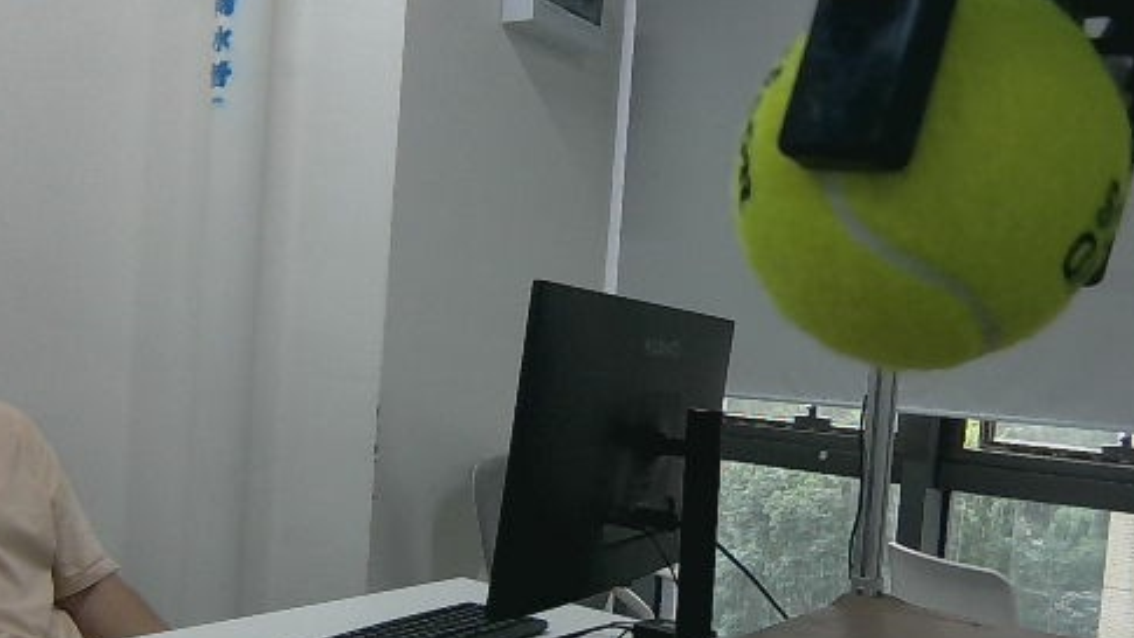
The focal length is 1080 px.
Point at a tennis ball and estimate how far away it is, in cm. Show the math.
Position in the image: (924, 267)
Endpoints: (746, 257), (1123, 104)
Apparent size = sqrt((1123 - 746)^2 + (257 - 104)^2) = 407 px
Physical size ≈ 7.2 cm
Distance = focal length * physical size / apparent size = 1080 * 7.2 / 407 = 19.1 cm
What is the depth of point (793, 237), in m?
0.196
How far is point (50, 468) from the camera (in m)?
1.571
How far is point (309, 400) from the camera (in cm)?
228.3
